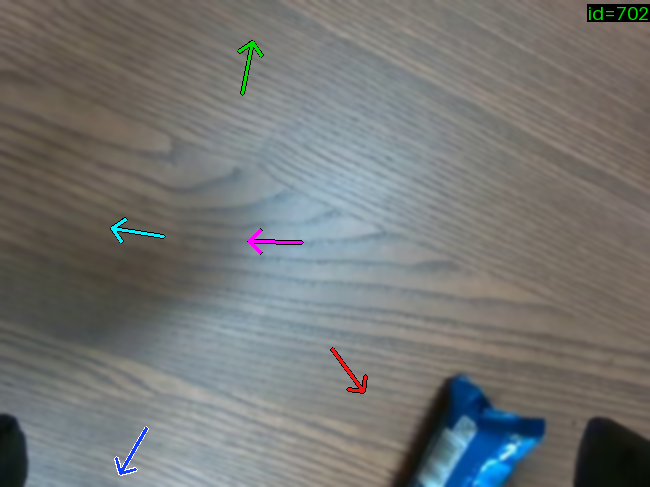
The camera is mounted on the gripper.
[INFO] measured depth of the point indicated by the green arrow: 28.6 cm
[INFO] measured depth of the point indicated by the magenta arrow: 29.6 cm
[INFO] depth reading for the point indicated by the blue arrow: 29.1 cm
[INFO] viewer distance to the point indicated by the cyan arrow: 27.6 cm
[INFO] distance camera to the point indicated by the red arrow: 32.5 cm
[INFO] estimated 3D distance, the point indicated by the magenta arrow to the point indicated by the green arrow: 10.8 cm
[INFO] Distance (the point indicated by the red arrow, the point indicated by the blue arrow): 15.2 cm
